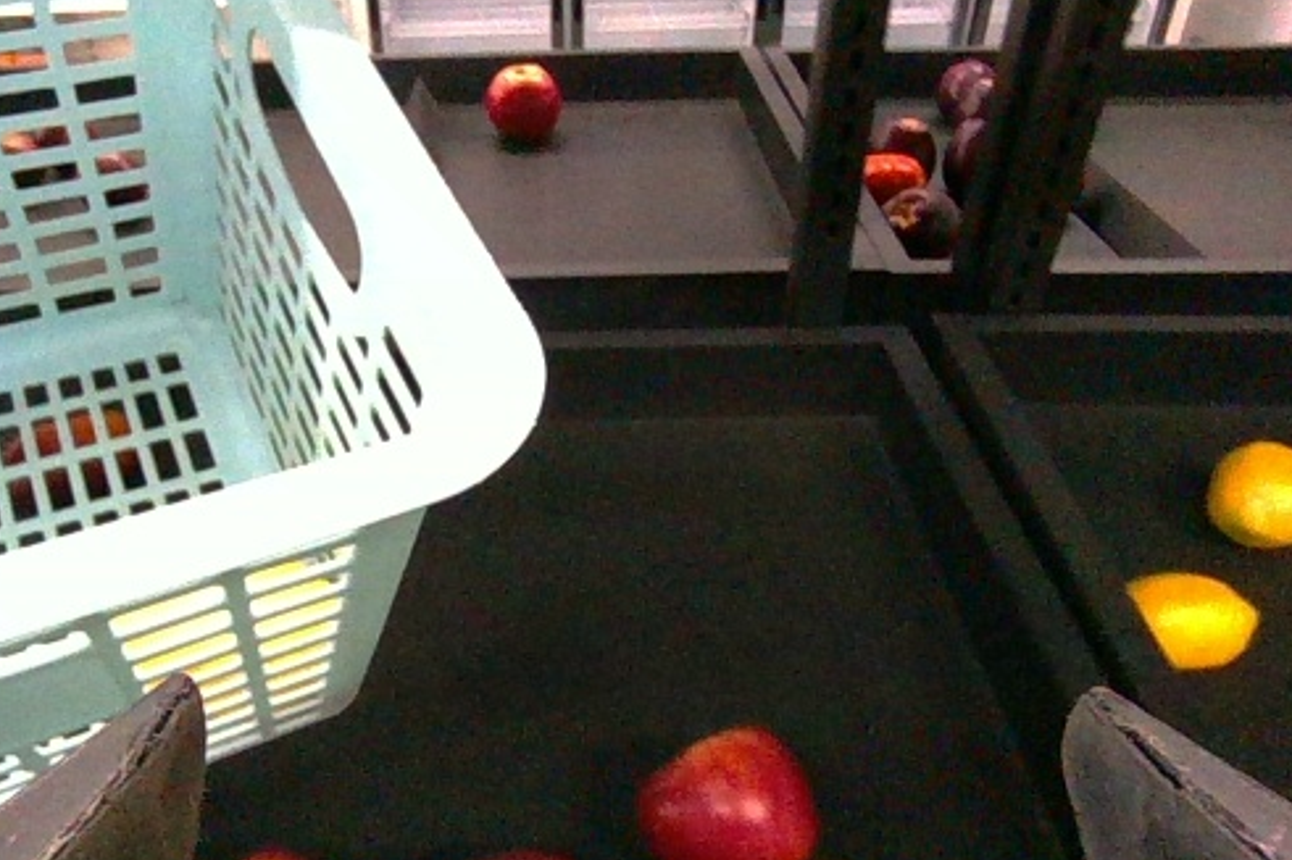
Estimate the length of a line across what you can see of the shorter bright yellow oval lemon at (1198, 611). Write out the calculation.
True span ≈ 5.8 cm
Edges: (1176, 571), (1227, 663)
Apparent span = sqrt((1227 - 1176)^2 + (663 - 571)^2) = 105 px
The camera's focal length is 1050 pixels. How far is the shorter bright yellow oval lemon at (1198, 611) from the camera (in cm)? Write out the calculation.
Depth = focal length * true span / apparent span = 1050 * 5.8 / 105 = 58.0 cm
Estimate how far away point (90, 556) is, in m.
0.180
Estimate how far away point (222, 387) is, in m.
0.436
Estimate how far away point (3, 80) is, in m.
0.359
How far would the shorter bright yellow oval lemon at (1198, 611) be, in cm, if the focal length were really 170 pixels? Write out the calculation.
Depth = focal length * true span / apparent span = 170 * 5.8 / 105 = 9.4 cm
